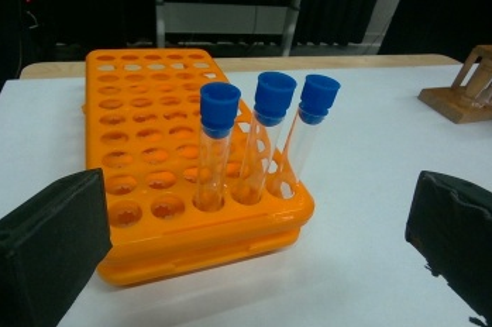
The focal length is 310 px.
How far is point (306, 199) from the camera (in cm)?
18.1
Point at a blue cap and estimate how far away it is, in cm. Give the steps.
Location: (220, 95)
Edges: (220, 82), (220, 137)
Size in pixels = 137 − 82 = 55 px
Actual size ≈ 2.3 cm
Depth = focal length × actual size / size in pixels = 310 × 2.3 / 55 = 13.0 cm
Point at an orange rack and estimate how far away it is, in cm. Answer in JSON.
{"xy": [175, 240], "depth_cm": 15.3}
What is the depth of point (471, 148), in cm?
33.8
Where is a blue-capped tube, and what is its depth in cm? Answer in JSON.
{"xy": [320, 88], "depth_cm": 13.5}
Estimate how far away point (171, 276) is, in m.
0.184
